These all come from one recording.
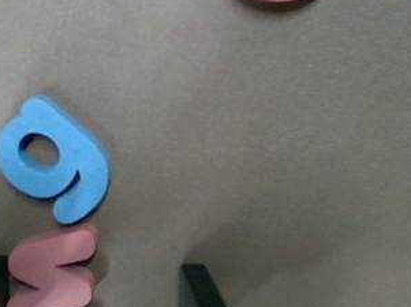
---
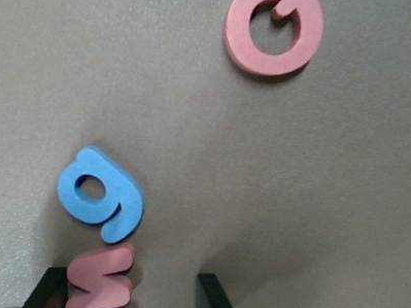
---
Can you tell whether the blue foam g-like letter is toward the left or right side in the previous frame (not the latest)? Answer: Left.
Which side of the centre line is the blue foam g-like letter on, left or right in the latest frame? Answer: Left.
